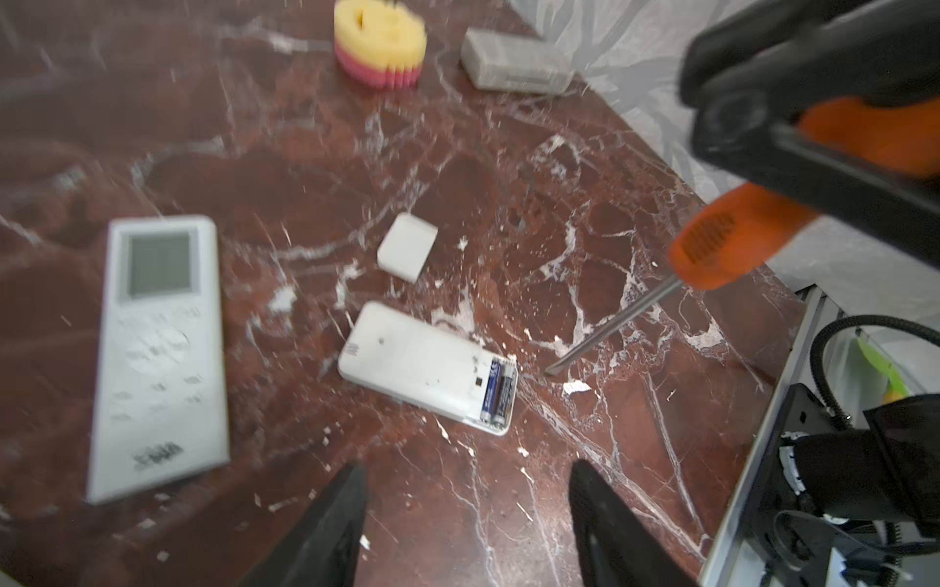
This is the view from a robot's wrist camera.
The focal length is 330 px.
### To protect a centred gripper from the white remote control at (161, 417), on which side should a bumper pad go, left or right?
left

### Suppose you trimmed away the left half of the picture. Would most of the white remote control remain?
no

